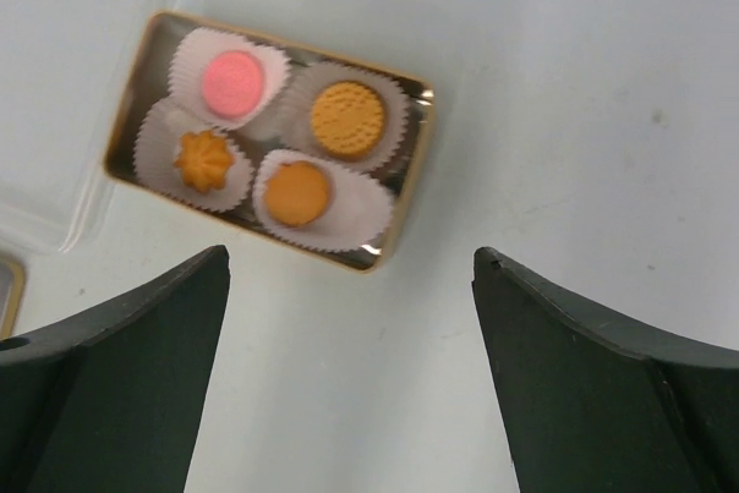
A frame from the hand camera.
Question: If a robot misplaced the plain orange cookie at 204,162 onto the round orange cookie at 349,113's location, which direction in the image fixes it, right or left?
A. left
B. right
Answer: A

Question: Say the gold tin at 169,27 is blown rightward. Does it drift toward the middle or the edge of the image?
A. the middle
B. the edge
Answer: A

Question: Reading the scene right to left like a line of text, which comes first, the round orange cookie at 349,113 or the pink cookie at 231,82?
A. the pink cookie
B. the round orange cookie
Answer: B

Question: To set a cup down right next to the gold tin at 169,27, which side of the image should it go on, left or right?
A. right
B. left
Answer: B

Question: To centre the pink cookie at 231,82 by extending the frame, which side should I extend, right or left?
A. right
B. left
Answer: B

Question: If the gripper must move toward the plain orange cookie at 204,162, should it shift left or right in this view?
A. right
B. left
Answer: B

